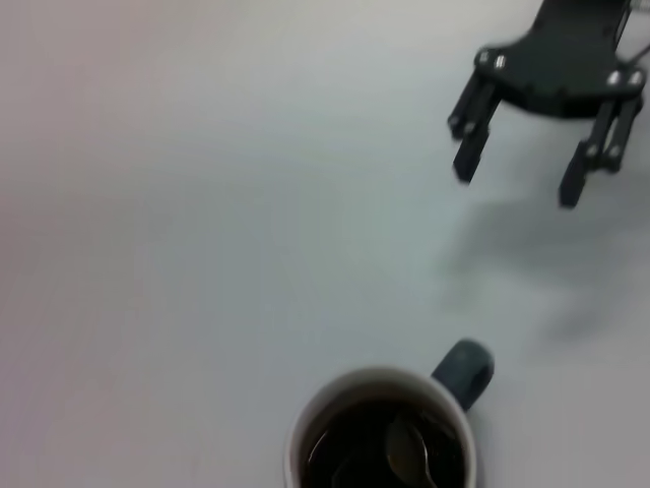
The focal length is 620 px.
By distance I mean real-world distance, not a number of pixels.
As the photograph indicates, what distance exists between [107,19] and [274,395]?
42.1 centimetres

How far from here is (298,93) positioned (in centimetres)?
50.9

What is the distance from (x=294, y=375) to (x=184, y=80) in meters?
0.29

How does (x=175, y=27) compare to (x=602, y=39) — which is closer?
(x=602, y=39)

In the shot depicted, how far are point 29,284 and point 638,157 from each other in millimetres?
433

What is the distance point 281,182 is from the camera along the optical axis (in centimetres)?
46.1

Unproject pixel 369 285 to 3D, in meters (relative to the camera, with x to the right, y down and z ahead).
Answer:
(0.033, 0.025, 0.404)

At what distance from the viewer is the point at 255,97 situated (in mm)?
514

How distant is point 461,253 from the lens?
406mm

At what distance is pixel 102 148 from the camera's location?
50.9 centimetres

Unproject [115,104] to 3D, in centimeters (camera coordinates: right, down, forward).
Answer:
(-17.4, -12.2, 53.4)

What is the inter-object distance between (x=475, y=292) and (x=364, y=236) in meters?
0.08

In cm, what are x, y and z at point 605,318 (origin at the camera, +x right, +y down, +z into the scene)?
(17.0, 4.3, 36.9)

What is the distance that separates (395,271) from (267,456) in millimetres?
140

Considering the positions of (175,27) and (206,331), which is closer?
(206,331)

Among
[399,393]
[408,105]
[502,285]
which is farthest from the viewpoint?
[408,105]

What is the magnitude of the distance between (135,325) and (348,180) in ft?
0.59

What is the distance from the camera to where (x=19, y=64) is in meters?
0.58

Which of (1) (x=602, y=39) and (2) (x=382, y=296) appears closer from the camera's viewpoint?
(1) (x=602, y=39)

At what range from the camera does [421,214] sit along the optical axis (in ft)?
1.40

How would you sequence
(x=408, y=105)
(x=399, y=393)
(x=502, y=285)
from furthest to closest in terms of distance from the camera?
(x=408, y=105) > (x=502, y=285) > (x=399, y=393)

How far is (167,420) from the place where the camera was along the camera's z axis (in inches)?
14.86

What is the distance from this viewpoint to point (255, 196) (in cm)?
45.7
